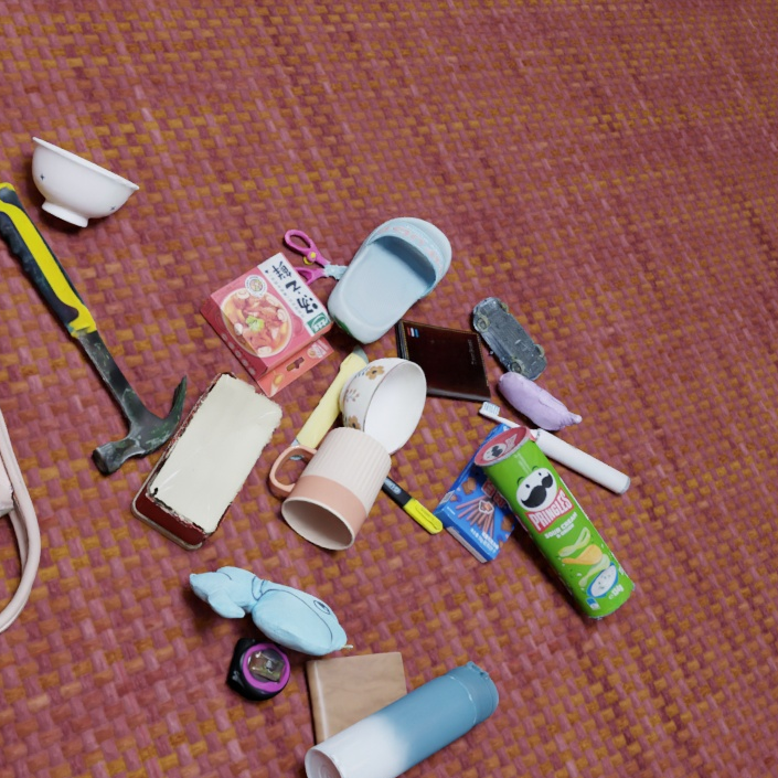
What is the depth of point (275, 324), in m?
1.119
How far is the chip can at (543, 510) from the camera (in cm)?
116.6
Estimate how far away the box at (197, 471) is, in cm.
102.9
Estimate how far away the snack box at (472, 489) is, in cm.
119.8
